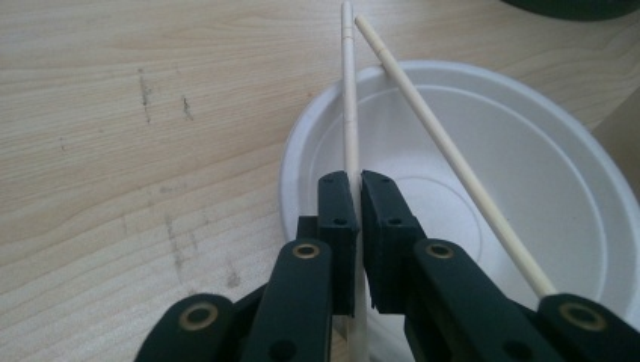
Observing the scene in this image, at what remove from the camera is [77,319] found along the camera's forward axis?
5.21 inches

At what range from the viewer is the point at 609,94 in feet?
0.71

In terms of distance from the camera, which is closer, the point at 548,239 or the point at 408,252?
the point at 408,252

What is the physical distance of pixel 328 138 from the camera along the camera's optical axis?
12.9cm

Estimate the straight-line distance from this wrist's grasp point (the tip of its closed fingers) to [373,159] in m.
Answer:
0.06

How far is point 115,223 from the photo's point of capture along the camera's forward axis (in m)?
0.15

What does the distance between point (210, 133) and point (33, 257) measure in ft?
0.31

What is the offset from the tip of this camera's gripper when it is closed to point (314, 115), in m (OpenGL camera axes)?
(-0.012, 0.033, -0.013)

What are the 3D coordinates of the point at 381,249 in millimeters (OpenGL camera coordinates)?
(14, -16, -77)

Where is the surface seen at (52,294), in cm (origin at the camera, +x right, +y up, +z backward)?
(-11.2, -4.8, -13.6)

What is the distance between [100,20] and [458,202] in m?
0.25

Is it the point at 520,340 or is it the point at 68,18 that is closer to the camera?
the point at 520,340

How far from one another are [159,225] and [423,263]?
129 mm

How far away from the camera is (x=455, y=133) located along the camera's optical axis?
0.16m

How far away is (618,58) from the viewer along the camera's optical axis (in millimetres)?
235

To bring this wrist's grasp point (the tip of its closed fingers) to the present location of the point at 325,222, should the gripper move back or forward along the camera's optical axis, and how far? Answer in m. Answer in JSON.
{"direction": "back", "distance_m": 0.034}

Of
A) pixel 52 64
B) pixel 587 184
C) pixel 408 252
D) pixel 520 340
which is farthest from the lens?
pixel 52 64

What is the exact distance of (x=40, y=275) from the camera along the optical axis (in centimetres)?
13.9

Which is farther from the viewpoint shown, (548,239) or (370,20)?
(370,20)

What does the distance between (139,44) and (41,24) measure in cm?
6.4

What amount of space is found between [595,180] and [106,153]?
0.732 feet

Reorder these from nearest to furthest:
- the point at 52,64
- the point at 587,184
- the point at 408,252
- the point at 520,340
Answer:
1. the point at 520,340
2. the point at 408,252
3. the point at 587,184
4. the point at 52,64

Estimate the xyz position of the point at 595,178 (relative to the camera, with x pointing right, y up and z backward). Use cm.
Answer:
(10.9, 0.1, -12.8)

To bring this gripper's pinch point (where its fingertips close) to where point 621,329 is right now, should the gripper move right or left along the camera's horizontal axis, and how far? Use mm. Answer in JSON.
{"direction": "right", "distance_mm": 39}

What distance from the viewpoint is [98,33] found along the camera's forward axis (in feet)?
0.68

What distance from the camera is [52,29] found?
20.6cm

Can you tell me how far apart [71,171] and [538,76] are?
28.5cm
